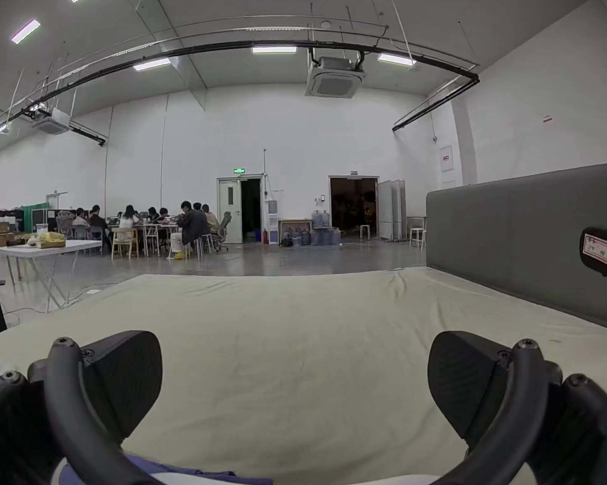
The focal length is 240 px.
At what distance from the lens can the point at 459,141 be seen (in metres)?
6.348

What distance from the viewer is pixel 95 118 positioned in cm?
592.5

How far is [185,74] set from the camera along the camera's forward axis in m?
4.721

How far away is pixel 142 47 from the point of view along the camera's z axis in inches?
101.89

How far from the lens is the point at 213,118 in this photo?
21.696 feet

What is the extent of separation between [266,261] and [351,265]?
5.408 feet

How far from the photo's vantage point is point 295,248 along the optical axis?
634.6 centimetres

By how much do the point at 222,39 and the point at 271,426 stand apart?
672.2cm

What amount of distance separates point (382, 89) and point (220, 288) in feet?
29.293

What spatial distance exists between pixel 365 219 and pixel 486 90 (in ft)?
20.592

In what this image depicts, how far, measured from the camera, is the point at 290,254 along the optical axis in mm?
5515

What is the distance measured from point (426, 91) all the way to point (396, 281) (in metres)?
9.007

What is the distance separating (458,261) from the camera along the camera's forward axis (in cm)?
118.7

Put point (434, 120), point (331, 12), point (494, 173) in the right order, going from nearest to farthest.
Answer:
1. point (331, 12)
2. point (494, 173)
3. point (434, 120)

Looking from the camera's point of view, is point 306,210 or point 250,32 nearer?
point 250,32

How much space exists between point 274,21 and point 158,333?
601.5 cm

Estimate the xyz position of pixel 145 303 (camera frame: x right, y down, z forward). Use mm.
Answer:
(-713, 298, 913)

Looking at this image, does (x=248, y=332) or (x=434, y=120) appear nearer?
(x=248, y=332)

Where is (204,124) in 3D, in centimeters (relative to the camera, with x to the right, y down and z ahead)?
(-321.7, -378.6, 660.4)

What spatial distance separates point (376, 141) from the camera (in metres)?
7.372

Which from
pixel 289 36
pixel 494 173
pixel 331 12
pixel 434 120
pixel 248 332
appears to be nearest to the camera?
pixel 248 332

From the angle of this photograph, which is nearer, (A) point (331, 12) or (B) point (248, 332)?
(B) point (248, 332)

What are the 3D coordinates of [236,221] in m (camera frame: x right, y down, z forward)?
(-2.105, -0.646, 7.203)
